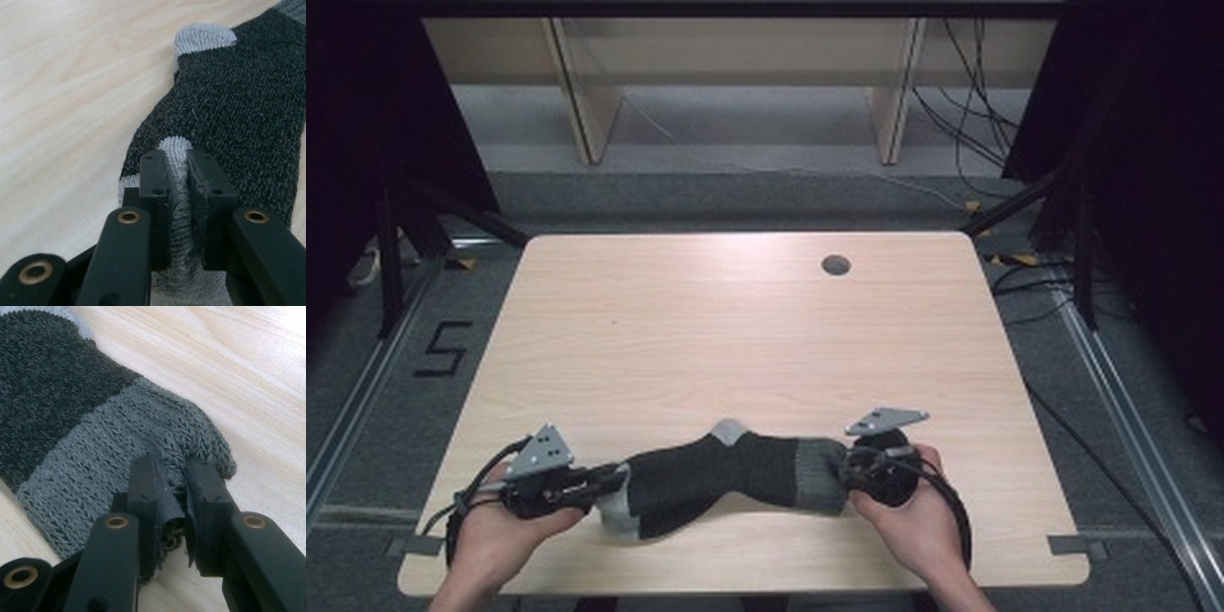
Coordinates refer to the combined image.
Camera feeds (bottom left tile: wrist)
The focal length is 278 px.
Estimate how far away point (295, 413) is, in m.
0.153
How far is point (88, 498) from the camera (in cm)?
9.9
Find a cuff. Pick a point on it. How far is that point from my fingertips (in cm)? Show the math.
Where the fingertips would meet: pixel (164, 474), depth ≈ 11.2 cm
Cuff: pixel (128, 453), depth ≈ 10.8 cm
Forward = object depth - fingertip depth = 10.8 - 11.2 = -0.4 cm
Right of the fingertips ≈ -1.4 cm
Down from the fingertips ≈ -0.9 cm
Distance = sqrt(forward^2 + right^2 + down^2) = sqrt((-0.4)^2 + (-1.4)^2 + (-0.9)^2) = 1.7 cm
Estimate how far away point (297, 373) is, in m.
0.163
